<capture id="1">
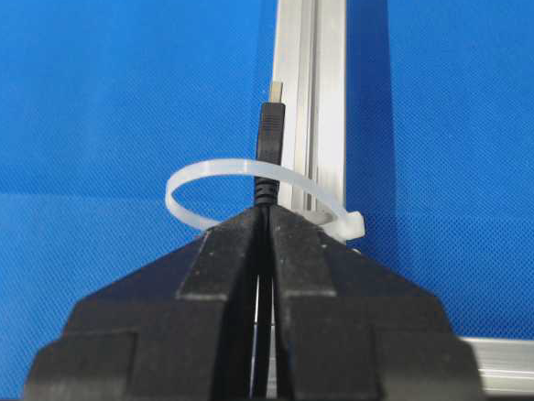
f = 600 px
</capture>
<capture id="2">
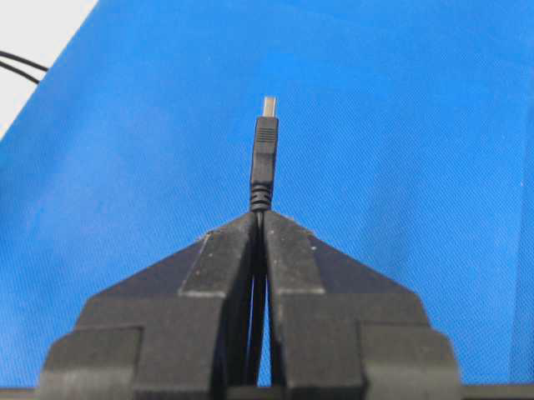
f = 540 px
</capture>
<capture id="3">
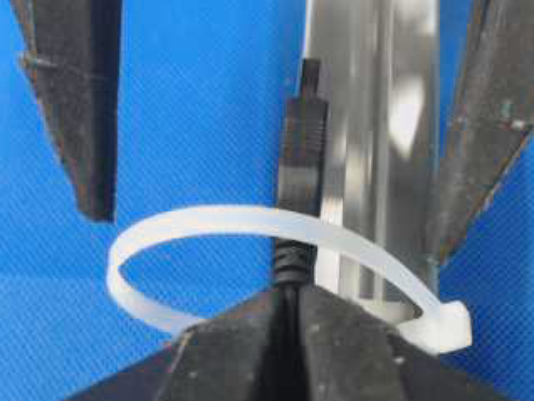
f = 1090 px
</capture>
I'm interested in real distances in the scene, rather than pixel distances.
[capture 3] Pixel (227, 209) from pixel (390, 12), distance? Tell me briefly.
~106 millimetres
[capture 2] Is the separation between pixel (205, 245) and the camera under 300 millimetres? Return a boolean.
True
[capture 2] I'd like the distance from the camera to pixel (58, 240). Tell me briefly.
Pixel (58, 240) sits about 246 millimetres away.
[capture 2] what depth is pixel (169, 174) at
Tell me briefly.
Close to 263 millimetres.
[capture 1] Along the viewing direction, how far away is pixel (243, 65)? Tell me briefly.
Around 275 millimetres.
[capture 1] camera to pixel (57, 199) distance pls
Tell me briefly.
The depth is 245 millimetres.
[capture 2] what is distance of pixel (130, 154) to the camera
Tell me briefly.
Roughly 270 millimetres from the viewpoint.
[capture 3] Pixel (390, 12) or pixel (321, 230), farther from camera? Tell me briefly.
Pixel (390, 12) lies farther out.
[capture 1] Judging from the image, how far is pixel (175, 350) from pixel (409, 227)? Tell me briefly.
Close to 179 millimetres.
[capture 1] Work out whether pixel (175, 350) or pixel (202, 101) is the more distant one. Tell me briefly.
Pixel (202, 101) is further away.
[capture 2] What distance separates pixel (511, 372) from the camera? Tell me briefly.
I'd say 212 millimetres.
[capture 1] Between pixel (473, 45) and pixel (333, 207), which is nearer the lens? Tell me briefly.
Pixel (333, 207).
